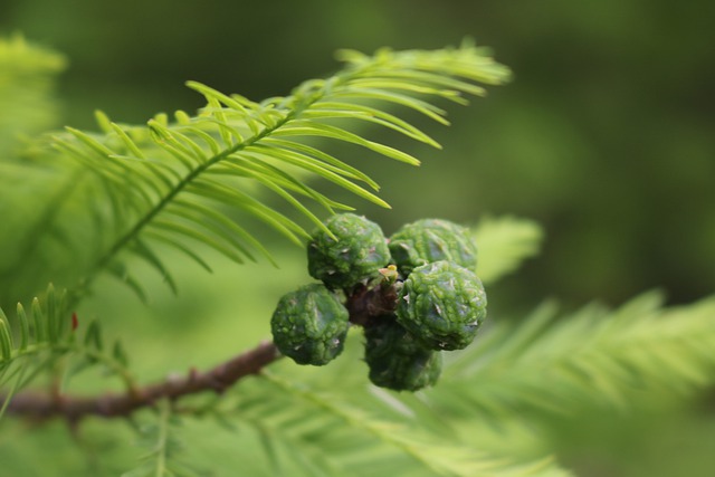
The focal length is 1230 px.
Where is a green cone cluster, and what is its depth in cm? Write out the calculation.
Location: (412, 305)
Edge pixels: (274, 314), (482, 285)
Span in the image = √((482 − 274)² + (314 − 285)²) = 210 px
Real span ≈ 4.4 cm
Distance from the camera = focal length × real span / span in the image = 1230 × 4.4 / 210 = 25.8 cm
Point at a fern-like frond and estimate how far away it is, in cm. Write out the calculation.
Location: (251, 155)
Edge pixels: (64, 222), (499, 65)
Span in the image = √((499 − 64)² + (222 − 65)²) = 462 px
Real span ≈ 10.1 cm
Distance from the camera = focal length × real span / span in the image = 1230 × 10.1 / 462 = 26.9 cm
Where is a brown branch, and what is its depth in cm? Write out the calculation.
Location: (145, 393)
Edge pixels: (7, 411), (279, 355)
Span in the image = √((279 − 7)² + (411 − 355)²) = 278 px
Real span ≈ 6.8 cm
Distance from the camera = focal length × real span / span in the image = 1230 × 6.8 / 278 = 30.1 cm
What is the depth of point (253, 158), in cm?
25.0
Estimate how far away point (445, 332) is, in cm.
25.1
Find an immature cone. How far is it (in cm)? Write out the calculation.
Location: (442, 305)
Edge pixels: (410, 275), (474, 335)
Span in the image = √((474 − 410)² + (335 − 275)²) = 88 px
Real span ≈ 1.8 cm
Distance from the camera = focal length × real span / span in the image = 1230 × 1.8 / 88 = 25.2 cm
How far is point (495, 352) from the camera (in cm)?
35.0
